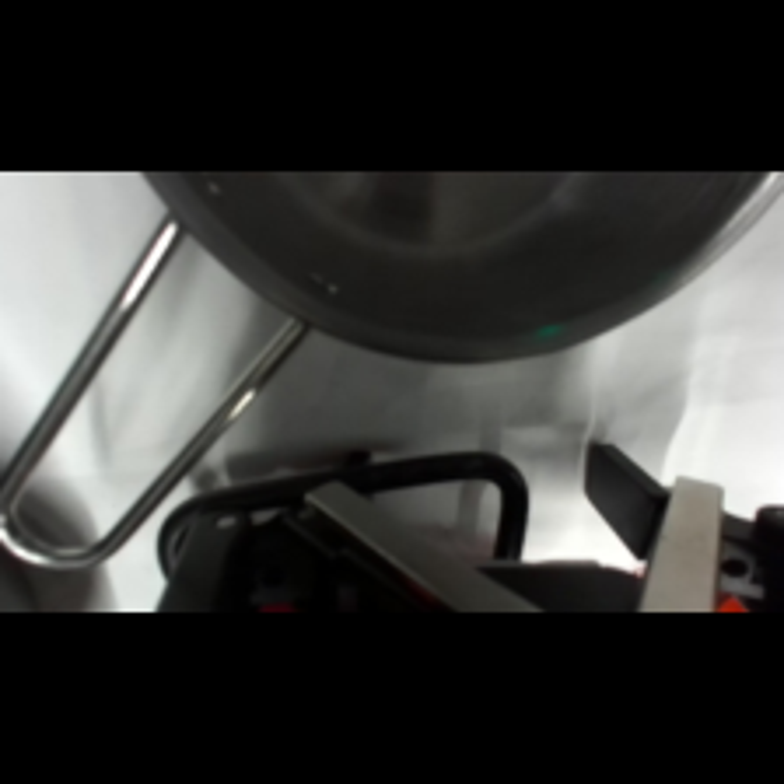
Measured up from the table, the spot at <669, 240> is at 4.1 centimetres.
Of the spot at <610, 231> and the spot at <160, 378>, the spot at <610, 231> is higher.
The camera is 13.2 centimetres above the table.
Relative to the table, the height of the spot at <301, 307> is 5.8 centimetres.
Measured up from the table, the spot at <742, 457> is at 0.0 centimetres.
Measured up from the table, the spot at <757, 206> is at 5.0 centimetres.
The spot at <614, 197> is 1.8 centimetres above the table.
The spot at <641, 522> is 4.5 centimetres above the table.
